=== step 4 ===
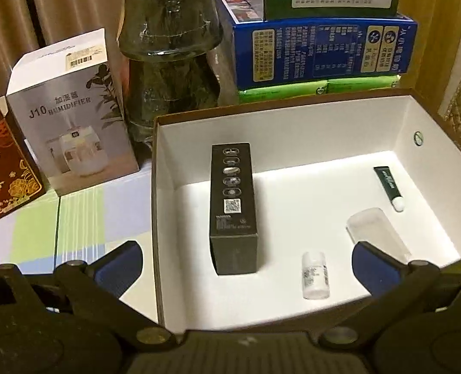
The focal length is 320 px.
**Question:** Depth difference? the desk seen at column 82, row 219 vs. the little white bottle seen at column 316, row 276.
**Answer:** Depth difference is 0.093 meters.

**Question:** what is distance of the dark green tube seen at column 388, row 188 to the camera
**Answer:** 0.402 meters.

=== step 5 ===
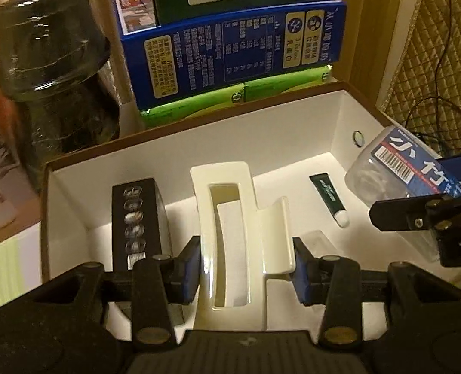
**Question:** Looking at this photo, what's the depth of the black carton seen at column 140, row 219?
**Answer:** The depth is 0.276 meters.

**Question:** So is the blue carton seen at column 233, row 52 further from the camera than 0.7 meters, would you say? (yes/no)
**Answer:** No

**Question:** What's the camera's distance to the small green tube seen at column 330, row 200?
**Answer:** 0.374 meters or so.

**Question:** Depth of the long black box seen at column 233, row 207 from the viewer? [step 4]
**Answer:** Around 0.307 meters.

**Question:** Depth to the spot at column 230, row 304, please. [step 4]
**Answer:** That's 0.324 meters.

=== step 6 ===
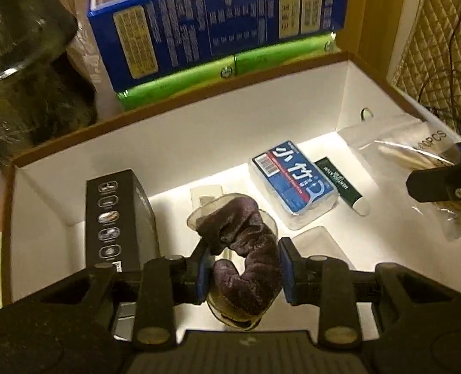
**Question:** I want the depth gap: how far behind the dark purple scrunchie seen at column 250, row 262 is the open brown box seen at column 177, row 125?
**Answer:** 0.145 meters behind.

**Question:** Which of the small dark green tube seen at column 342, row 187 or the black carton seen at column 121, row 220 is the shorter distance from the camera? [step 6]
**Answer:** Looks like the black carton.

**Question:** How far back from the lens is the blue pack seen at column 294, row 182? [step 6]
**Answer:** 0.303 meters, roughly.

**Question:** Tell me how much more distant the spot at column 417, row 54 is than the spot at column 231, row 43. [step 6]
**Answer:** The spot at column 417, row 54 is farther by 0.401 meters.

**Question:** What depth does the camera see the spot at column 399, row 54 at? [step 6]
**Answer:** Roughly 0.829 meters.

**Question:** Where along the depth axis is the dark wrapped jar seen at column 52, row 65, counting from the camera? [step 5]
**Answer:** It's about 0.235 meters away.

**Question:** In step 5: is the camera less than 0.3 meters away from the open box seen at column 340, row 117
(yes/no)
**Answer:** No

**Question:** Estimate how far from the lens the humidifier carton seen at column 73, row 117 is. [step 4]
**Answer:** It's roughly 0.356 meters from the lens.

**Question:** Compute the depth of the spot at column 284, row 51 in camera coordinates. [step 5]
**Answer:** I'd estimate 0.366 meters.

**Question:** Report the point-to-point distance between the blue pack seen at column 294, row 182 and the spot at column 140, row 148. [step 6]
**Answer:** 0.147 meters

